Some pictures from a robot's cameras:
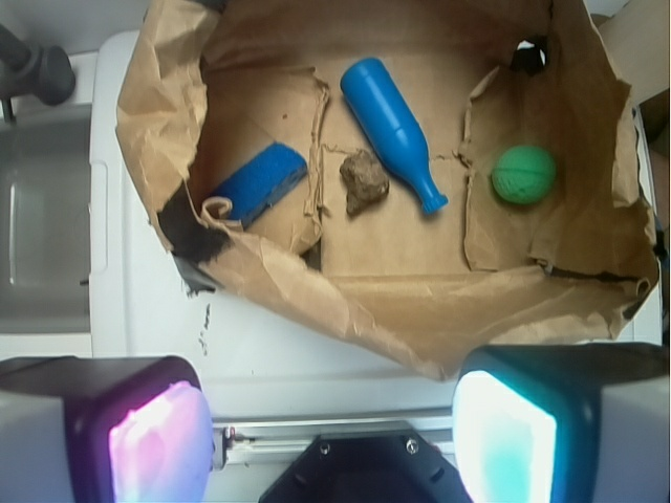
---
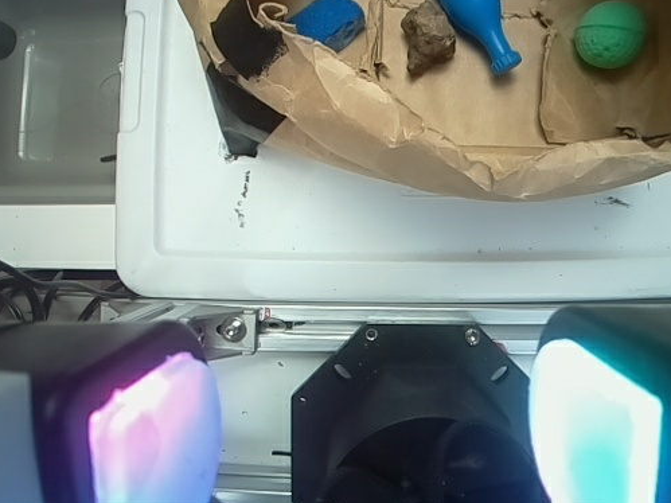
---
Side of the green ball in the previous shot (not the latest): right.
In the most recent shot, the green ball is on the right.
